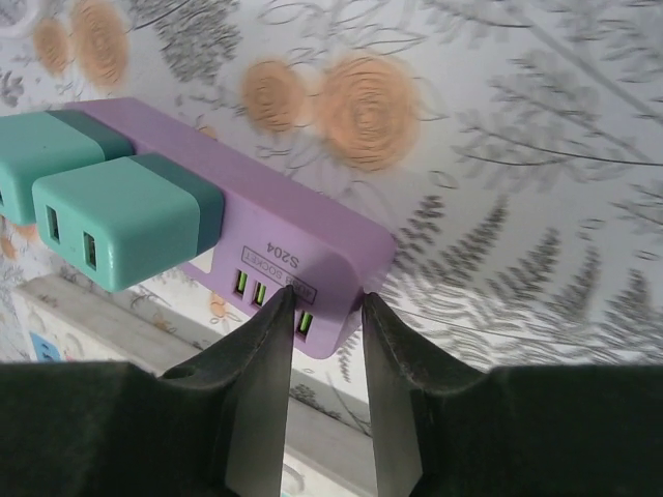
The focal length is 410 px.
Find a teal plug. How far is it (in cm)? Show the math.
Location: (127, 217)
Edge pixels: (45, 242), (222, 198)
Apparent span = √((222 − 45)² + (242 − 198)²) = 182 px
True span ≈ 5.8 cm
Distance = focal length × true span ÷ apparent span = 410 × 5.8 ÷ 182 = 13.1 cm
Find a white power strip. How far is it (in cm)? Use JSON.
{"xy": [69, 323], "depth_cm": 25.4}
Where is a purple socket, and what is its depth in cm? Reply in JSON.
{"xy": [286, 233], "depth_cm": 14.0}
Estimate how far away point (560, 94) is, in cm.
11.4
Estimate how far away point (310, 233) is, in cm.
13.7
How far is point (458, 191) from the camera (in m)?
0.138
